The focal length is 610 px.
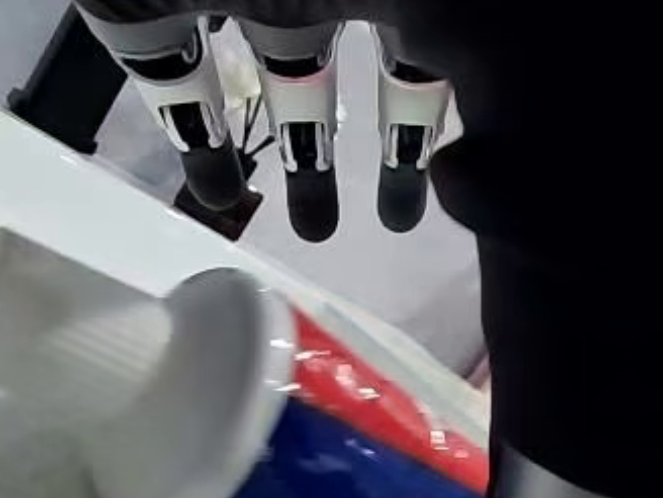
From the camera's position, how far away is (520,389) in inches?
2.18

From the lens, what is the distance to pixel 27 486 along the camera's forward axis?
0.087 m

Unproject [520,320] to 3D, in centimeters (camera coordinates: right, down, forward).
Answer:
(1.7, 0.7, 5.4)

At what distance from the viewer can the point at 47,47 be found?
42.5 cm

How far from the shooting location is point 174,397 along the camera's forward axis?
9.1cm

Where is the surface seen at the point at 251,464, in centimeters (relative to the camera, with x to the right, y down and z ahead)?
(-1.0, 2.9, 8.2)

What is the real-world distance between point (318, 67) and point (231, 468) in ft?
0.314

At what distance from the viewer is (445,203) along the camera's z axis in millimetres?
66

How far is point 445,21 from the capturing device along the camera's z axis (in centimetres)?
4.8

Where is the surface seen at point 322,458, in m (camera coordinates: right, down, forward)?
(-0.001, 0.031, 0.089)

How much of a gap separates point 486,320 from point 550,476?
2.1 centimetres

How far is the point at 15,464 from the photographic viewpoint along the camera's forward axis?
87 millimetres

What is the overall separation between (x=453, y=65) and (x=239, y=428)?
5.8 cm

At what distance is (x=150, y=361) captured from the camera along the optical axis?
0.310 ft

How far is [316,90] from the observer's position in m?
0.154
